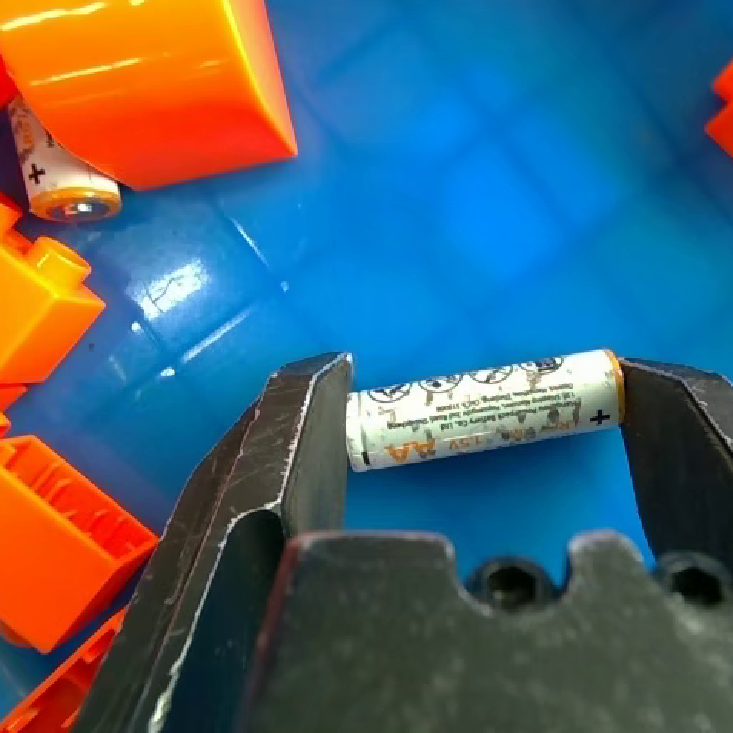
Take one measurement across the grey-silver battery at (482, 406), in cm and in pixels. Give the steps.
True size: about 1.4 cm
Opposite edges: (477, 371), (490, 449)
Size in pixels = sqrt((490 - 477)^2 + (449 - 371)^2) = 79 px
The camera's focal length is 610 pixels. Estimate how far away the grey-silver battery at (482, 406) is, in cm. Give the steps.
Depth = focal length * true size / size in pixels = 610 * 1.4 / 79 = 10.8 cm
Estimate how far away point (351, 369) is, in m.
0.115
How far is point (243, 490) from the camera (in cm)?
6.6
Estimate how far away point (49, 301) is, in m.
0.101
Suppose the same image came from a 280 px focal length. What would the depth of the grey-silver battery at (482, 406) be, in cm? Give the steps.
Depth = focal length * true size / size in pixels = 280 * 1.4 / 79 = 5.0 cm
